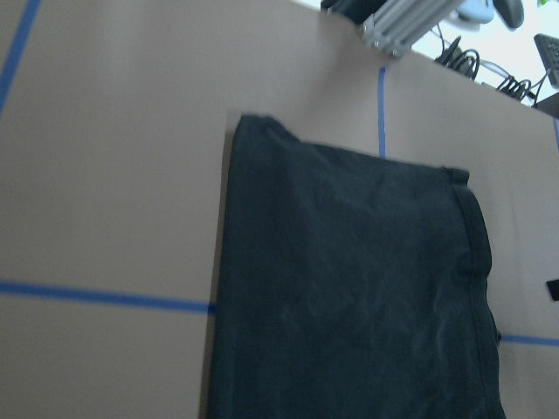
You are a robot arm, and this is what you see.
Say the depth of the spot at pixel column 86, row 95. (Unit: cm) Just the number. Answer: 31.5
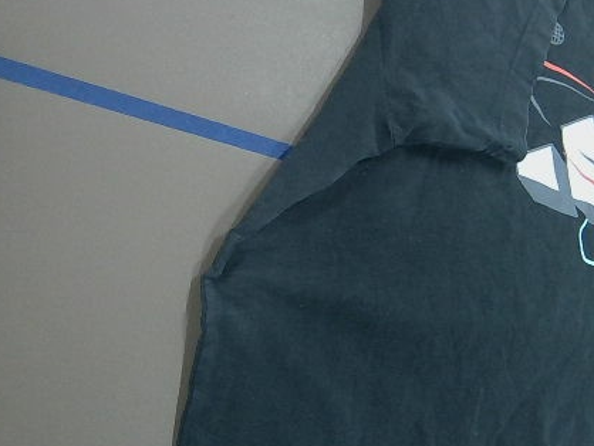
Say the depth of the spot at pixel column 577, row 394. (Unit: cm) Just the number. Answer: 44.1
